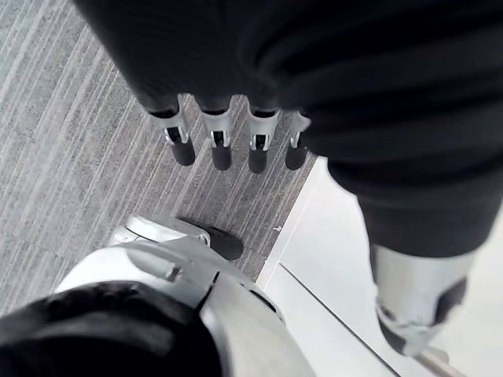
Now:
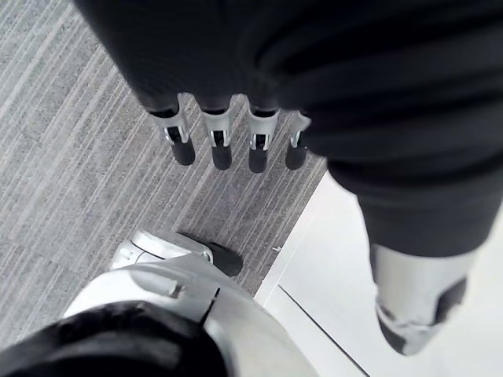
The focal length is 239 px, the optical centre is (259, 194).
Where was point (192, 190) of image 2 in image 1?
[187, 175]
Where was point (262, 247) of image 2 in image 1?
[262, 228]
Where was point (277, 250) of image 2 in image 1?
[278, 230]
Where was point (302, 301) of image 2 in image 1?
[302, 277]
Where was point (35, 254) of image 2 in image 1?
[41, 249]
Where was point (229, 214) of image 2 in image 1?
[226, 197]
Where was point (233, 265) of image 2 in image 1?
[234, 249]
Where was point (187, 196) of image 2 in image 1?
[182, 181]
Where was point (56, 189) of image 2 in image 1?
[53, 184]
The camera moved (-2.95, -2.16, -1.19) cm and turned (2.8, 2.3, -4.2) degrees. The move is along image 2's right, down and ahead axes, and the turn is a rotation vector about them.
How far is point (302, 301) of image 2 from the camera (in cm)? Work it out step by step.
In image 1: (302, 277)
Lens distortion: small
Without the rotation = (302, 277) rotated by (-2.8, -2.3, 4.2) degrees = (286, 292)
Disparity in x = 286 - 302 = -16 px
Pixels from centre = 286 - 259 = 27 px
Depth = (focal length * move right - pixels from centre * move ahead) / disparity = (239 * (-2.95) - 27 * (-1.19)) / (-16) = (-705.05 - (-32.13)) / (-16) = -672.92 / (-16) = 42.1 cm
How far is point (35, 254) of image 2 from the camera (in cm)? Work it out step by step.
In image 1: (41, 249)
Lens distortion: small
Without the rotation = (41, 249) rotated by (-2.8, -2.3, 4.2) degrees = (16, 246)
Disparity in x = 16 - 35 = -19 px
Pixels from centre = 16 - 259 = -243 px
Depth = (focal length * move right - pixels from centre * move ahead) / disparity = (239 * (-2.95) - (-243) * (-1.19)) / (-19) = (-705.05 - 289.17) / (-19) = -994.22 / (-19) = 52.3 cm
